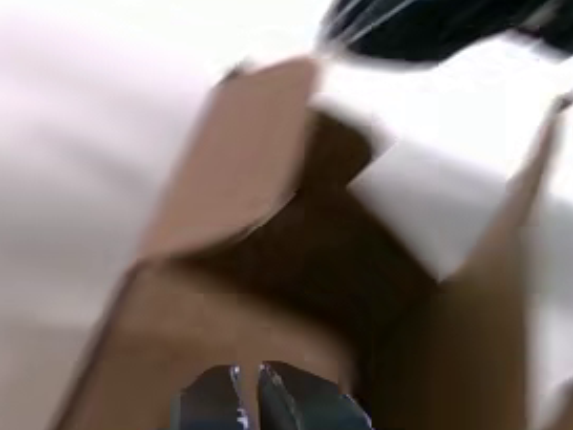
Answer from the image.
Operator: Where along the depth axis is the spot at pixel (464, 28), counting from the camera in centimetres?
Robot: 19.2 cm.
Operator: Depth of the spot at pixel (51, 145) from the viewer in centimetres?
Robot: 24.8 cm.
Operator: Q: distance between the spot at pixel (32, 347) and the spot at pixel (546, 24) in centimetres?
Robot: 14.1 cm.
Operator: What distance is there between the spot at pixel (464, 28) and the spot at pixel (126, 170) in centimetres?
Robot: 11.1 cm.
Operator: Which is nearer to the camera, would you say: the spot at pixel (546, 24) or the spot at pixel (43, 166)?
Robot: The spot at pixel (546, 24).
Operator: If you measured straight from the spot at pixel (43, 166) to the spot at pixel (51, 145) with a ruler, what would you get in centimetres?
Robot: 1.1 cm.
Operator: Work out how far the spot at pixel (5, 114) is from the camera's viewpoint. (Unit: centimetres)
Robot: 24.8 cm.
